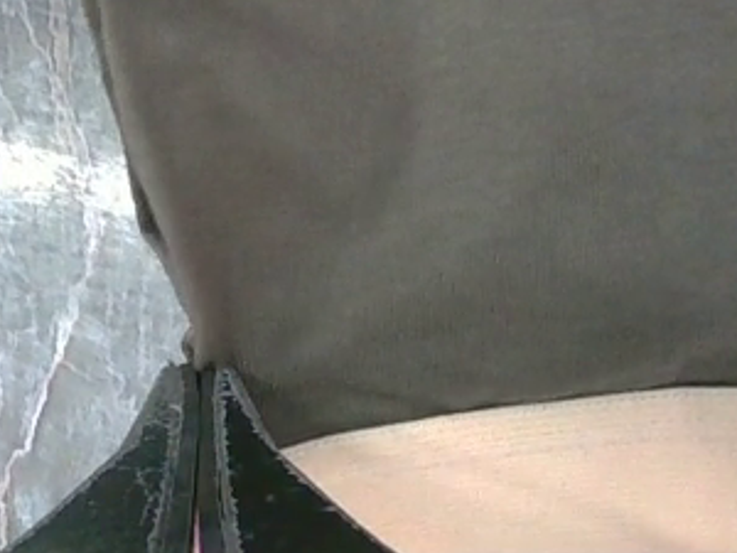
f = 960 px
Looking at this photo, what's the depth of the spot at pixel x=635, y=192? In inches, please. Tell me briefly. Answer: In this image, the depth of the spot at pixel x=635, y=192 is roughly 6.1 inches.
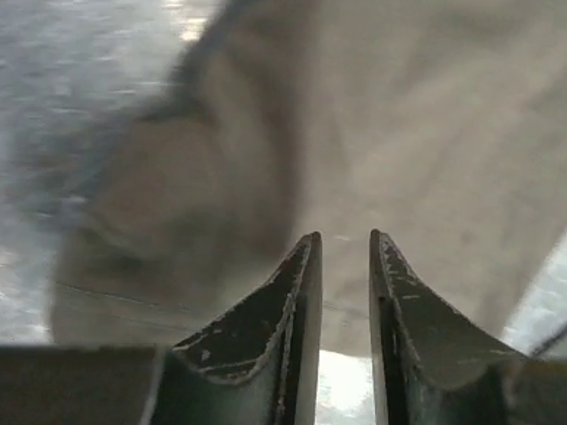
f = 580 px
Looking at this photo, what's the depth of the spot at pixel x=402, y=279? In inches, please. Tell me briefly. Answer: In this image, the depth of the spot at pixel x=402, y=279 is roughly 4.3 inches.
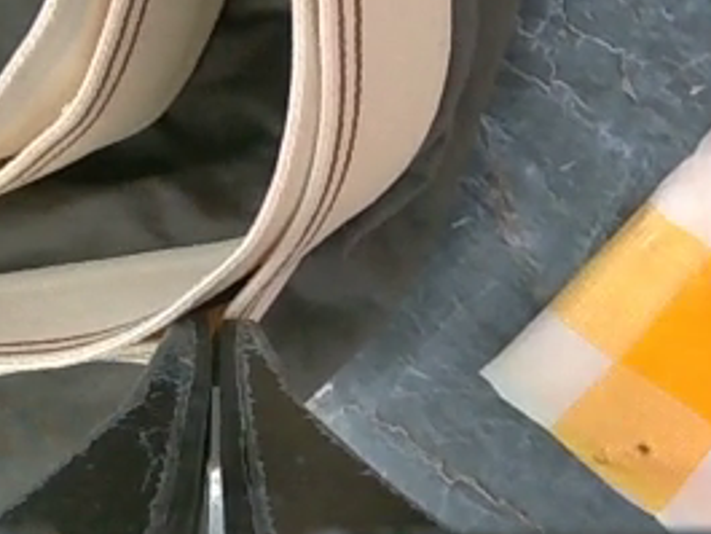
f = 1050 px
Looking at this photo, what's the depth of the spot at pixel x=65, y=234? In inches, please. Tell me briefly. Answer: In this image, the depth of the spot at pixel x=65, y=234 is roughly 6.7 inches.
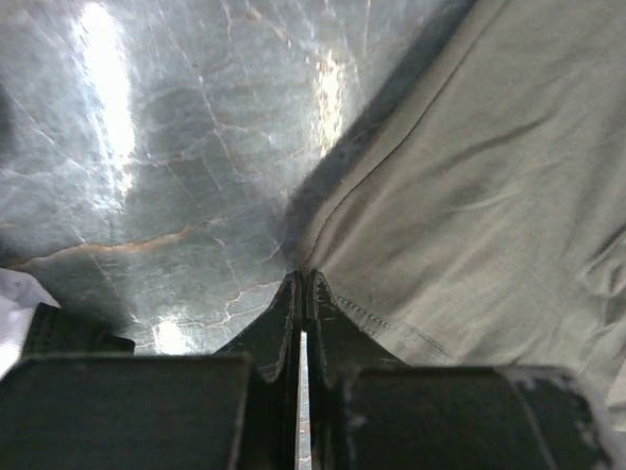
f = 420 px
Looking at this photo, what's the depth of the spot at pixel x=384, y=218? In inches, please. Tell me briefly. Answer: In this image, the depth of the spot at pixel x=384, y=218 is roughly 6.1 inches.
